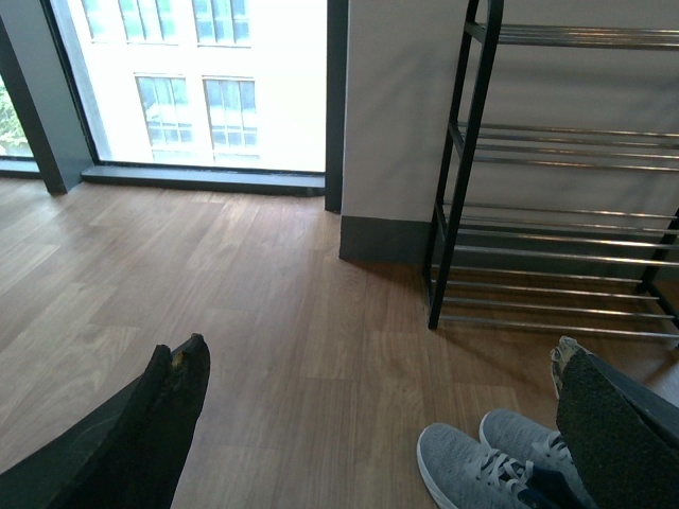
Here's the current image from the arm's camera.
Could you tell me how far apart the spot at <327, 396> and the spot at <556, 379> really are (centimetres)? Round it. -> 62cm
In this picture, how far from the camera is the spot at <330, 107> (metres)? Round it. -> 1.11m
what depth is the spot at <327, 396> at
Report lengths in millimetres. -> 679mm
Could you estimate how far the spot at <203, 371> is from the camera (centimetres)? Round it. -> 9cm
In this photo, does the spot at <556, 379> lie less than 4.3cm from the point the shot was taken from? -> No
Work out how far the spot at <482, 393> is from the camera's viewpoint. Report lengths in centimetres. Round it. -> 68cm
